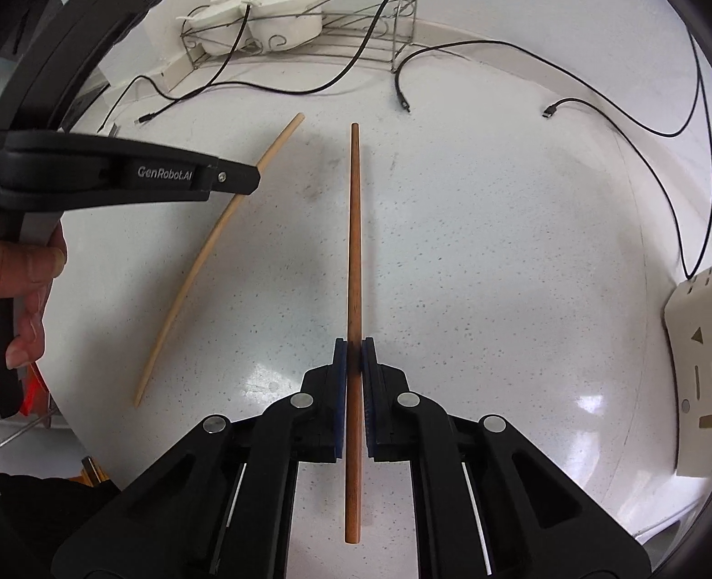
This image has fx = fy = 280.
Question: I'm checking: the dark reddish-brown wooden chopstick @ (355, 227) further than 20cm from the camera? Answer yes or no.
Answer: No.

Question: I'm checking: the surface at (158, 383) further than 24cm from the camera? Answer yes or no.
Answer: No.

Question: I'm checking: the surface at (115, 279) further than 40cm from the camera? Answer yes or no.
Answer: No.

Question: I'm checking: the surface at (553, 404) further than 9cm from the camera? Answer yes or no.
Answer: Yes.

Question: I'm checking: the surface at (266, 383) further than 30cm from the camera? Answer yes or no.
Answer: No.

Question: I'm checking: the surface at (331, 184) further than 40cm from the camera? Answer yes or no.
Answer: No.

